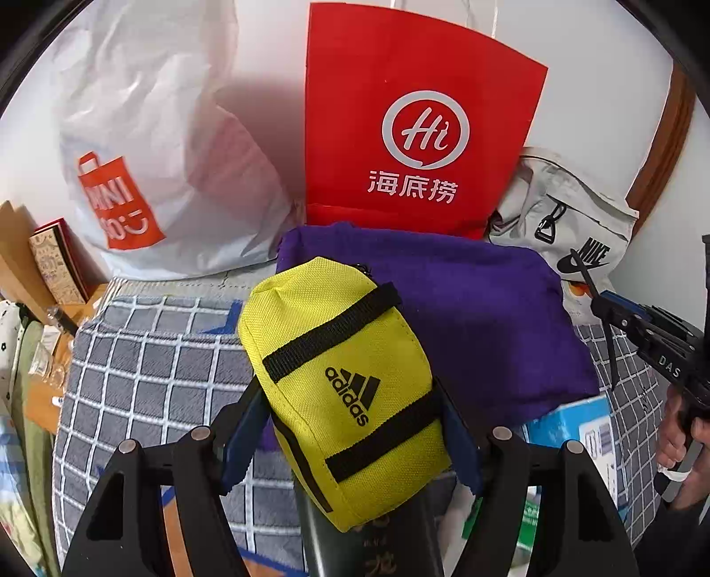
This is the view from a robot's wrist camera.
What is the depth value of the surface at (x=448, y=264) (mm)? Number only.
314
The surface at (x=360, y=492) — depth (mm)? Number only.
85
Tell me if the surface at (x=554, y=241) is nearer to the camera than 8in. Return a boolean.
false
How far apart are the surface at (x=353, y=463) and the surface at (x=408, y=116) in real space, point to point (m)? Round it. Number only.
0.26
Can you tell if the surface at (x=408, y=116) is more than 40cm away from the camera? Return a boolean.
false
